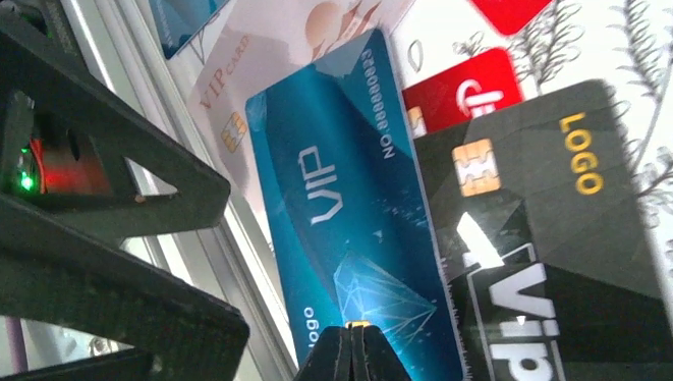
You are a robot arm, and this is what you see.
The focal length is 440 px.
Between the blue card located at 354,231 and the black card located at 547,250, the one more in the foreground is the black card.
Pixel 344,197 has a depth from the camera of 11.5 centimetres.
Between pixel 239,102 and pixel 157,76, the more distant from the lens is pixel 157,76.
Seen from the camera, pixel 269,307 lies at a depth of 15.2 centimetres.
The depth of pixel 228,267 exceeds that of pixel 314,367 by 8.8 centimetres.
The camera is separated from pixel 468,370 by 9.6 centimetres.
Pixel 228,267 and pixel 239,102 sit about 6.0 centimetres from each other.
